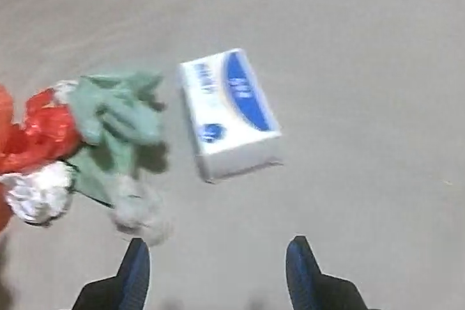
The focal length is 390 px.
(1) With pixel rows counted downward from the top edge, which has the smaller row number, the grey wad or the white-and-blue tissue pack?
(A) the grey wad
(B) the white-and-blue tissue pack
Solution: B
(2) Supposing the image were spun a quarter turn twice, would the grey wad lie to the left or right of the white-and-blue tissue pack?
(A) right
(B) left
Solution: A
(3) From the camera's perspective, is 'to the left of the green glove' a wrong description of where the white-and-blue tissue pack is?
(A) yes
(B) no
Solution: A
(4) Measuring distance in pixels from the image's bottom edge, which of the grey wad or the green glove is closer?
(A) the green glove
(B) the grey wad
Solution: B
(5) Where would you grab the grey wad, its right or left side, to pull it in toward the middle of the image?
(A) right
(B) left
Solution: A
